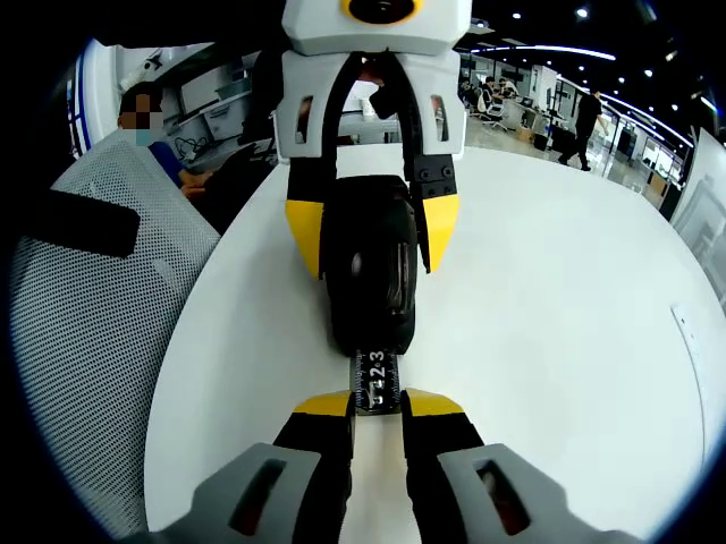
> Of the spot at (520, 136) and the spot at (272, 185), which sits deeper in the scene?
The spot at (520, 136).
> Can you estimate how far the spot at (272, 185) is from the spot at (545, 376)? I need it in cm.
About 39.6 cm.
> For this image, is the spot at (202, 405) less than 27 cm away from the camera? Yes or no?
Yes.
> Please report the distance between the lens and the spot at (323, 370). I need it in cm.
About 13.9 cm.
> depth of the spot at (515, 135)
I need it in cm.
About 314.4 cm.
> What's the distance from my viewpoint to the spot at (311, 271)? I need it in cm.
About 14.0 cm.
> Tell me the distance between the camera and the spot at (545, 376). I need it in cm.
About 12.2 cm.
